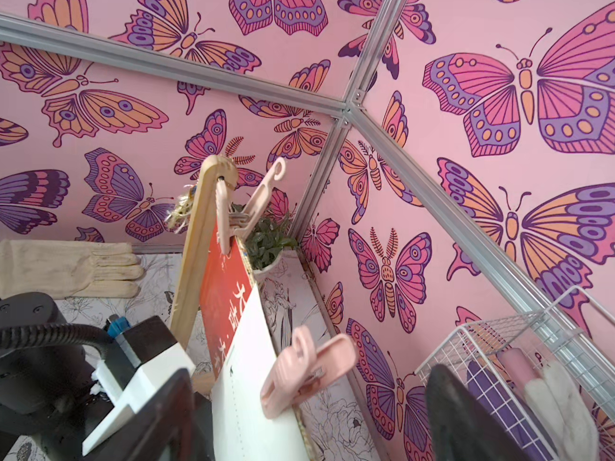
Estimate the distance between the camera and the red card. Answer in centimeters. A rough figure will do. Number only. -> 24
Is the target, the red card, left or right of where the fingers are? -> left
